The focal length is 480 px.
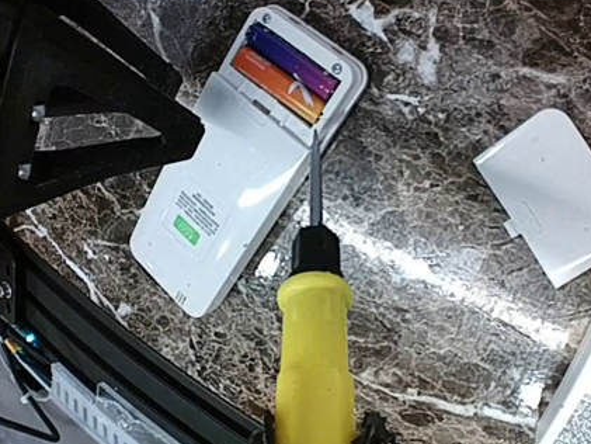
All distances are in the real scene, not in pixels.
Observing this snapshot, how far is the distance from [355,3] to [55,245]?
0.798ft

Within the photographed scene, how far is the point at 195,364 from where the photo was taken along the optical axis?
0.253 metres

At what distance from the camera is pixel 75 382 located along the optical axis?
1.043ft

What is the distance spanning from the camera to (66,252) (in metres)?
0.290

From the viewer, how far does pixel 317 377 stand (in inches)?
3.86

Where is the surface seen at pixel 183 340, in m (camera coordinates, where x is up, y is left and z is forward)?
(-0.065, 0.061, 0.253)

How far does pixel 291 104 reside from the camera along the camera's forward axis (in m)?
0.175

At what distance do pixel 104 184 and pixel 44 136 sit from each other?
66mm

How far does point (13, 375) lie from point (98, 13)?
0.349m

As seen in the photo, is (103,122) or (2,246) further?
(2,246)

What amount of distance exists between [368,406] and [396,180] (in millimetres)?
104

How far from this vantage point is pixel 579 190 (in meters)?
0.138

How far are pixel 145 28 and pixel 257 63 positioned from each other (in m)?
0.082

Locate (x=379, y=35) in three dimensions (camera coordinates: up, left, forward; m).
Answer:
(0.069, -0.031, 0.168)

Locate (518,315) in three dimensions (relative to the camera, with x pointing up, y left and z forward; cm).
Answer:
(-3.6, -8.4, 16.6)

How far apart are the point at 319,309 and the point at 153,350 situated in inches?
7.44

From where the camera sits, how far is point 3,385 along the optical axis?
1.309 ft

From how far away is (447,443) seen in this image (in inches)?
7.57

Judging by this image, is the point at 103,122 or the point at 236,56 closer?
the point at 236,56

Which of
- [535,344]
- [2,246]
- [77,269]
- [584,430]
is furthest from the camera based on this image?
[2,246]

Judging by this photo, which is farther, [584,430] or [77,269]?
[77,269]

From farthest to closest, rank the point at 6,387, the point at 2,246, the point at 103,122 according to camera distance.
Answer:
the point at 6,387 → the point at 2,246 → the point at 103,122

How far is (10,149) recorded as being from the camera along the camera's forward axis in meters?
0.122
